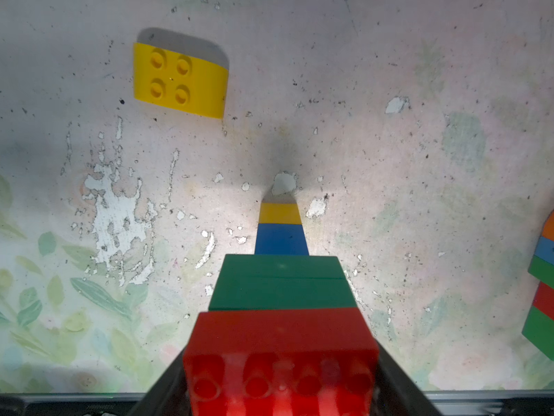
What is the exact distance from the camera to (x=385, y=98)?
7.11 inches

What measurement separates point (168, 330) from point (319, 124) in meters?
0.25

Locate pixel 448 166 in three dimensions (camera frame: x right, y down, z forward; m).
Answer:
(0.143, -0.032, 0.197)

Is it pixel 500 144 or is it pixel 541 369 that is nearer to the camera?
pixel 500 144

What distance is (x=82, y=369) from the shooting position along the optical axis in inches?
10.68

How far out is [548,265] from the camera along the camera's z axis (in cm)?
21.0

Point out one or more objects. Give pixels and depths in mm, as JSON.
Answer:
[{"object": "red brick", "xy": [280, 335], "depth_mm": 68}, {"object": "yellow brick", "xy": [179, 80], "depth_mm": 157}]

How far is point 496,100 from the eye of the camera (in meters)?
0.18

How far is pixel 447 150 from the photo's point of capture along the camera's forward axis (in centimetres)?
19.3

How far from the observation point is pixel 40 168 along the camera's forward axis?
197mm

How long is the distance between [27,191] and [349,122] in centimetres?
27.9

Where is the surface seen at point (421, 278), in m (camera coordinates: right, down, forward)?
(0.143, 0.065, 0.231)

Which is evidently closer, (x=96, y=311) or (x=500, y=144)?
(x=500, y=144)

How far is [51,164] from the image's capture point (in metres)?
0.20

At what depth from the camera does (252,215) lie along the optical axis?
0.689 ft

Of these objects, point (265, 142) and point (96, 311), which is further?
point (96, 311)

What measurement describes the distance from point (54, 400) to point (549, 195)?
1.876ft

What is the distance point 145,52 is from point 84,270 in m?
0.20
